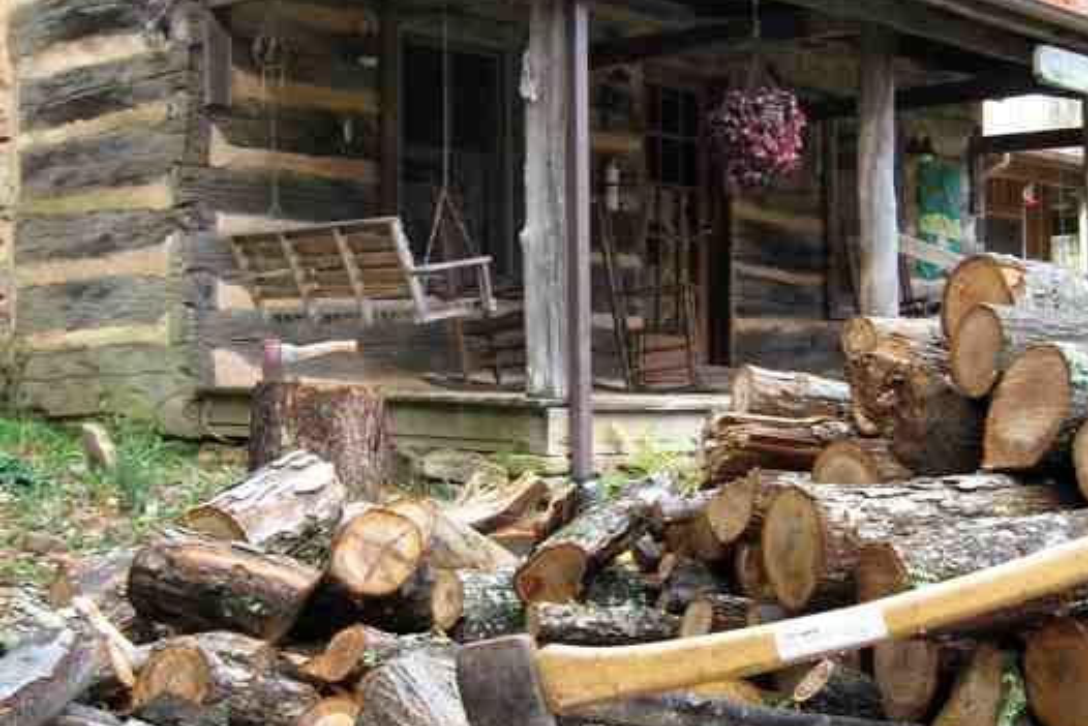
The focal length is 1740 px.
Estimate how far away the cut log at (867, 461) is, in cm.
540.8
